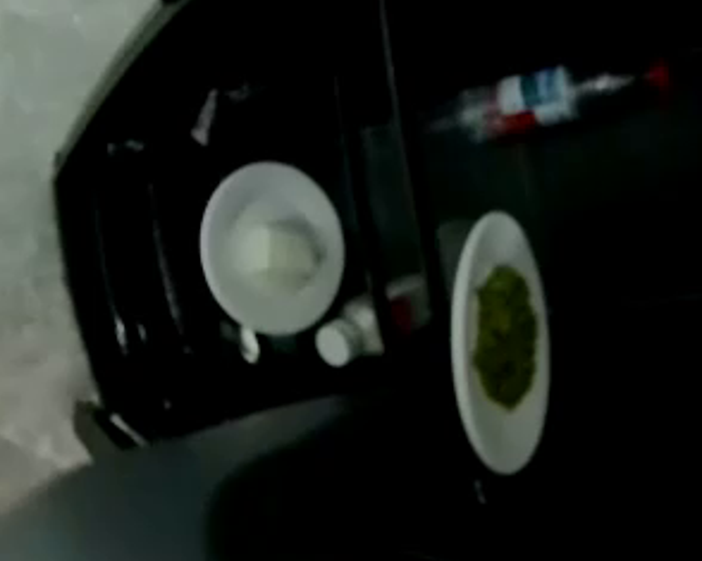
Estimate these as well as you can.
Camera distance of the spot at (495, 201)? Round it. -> about 38 cm
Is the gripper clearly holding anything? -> No, nothing that can be seen
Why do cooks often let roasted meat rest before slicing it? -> Resting helps the meat keep more of its juices when it is cut.
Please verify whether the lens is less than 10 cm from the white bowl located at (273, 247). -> no
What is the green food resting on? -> A white oval dish
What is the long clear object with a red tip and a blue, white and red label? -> It looks like a plastic bottle lying on its side.
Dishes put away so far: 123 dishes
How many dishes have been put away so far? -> 123 dishes
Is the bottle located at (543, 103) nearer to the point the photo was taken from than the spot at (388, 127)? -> yes
